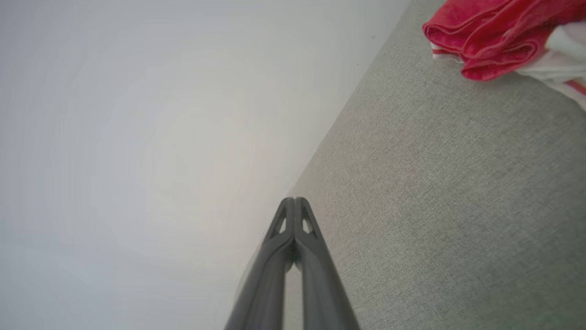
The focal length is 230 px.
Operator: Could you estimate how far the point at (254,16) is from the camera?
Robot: Around 0.462m.
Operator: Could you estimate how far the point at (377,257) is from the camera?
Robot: Around 0.198m.
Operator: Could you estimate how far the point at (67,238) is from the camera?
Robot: Around 0.692m.
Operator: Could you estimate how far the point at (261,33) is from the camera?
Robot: Around 0.476m.
